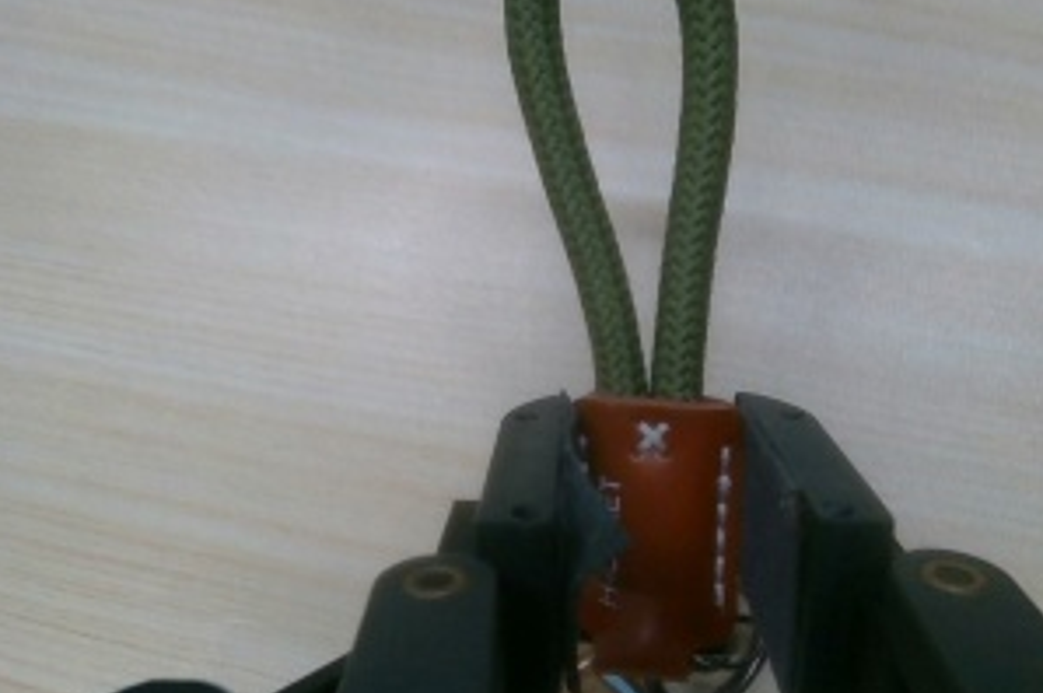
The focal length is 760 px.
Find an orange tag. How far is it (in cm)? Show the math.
Position in the image: (659, 446)
Endpoints: (659, 400), (659, 677)
Apparent span = 677 - 400 = 277 px
Real span ≈ 3.2 cm
Depth = focal length · real span / apparent span = 760 · 3.2 / 277 = 8.8 cm
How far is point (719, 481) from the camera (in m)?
0.090
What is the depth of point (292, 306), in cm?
16.2
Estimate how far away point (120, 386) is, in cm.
16.5
